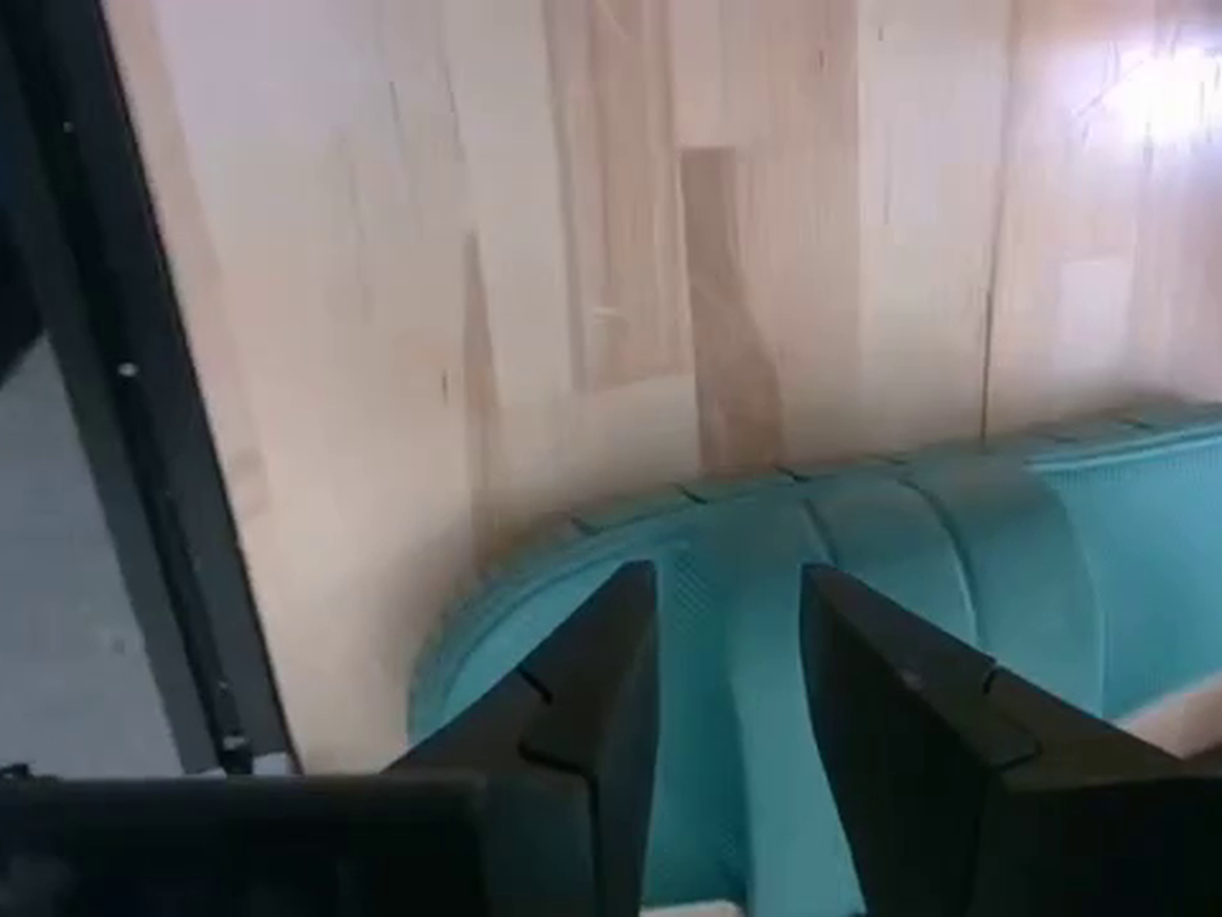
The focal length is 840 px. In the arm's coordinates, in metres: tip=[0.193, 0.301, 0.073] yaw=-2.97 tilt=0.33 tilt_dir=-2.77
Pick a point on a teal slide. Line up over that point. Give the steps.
Teal slide: pixel (1118, 548)
Going straight down, the gripper lands at: (596, 430)
Error right in the picture ≈ 0.141 m
Error up in the picture ≈ -0.041 m
Picture right, in the arm's axes = (cos(yaw), sin(yaw)) = (cos(-2.97), sin(-2.97)) = (-0.985, -0.171)
Picture up, in the arm's axes = (-sin(yaw), cos(yaw)) = (0.171, -0.985)
Move = error right × picture right + error up × picture up = 0.141 × (-0.985, -0.171) + (-0.041) × (0.171, -0.985) = (-0.146, 0.016) m
Goal = tip + move = (0.193, 0.301) + (-0.146, 0.016) = (0.047, 0.317) m
Length of the move = √((-0.146)² + 0.016²) = 0.147 m
Lined up before the move (within 0.02 m)? 0.147 ≥ 0.02, so no
